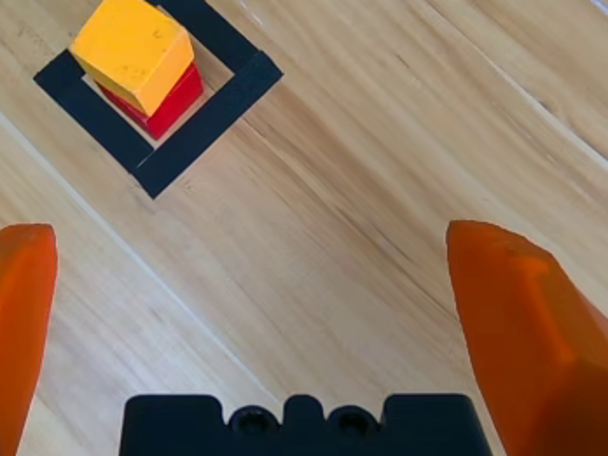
**What's the z-distance of the spot at column 149, row 390 from the camera?**
About 14.5 inches.

**Find the depth of the spot at column 266, row 299.**
About 14.6 inches.

**Is the spot at column 161, row 278 nearer than 8.2 inches to the camera or not?**
No.

**Estimate depth: the spot at column 376, row 322.**
About 14.7 inches.

**Say how far the spot at column 266, row 299 is from the spot at column 149, row 390.**
About 3.2 inches.

**Straight-line distance, the spot at column 376, row 322 to the spot at column 334, row 221?**
About 2.3 inches.

**What distance separates the spot at column 128, row 123 from the spot at column 161, row 278?**
About 3.6 inches.

**distance camera the spot at column 159, row 276**
About 14.6 inches.

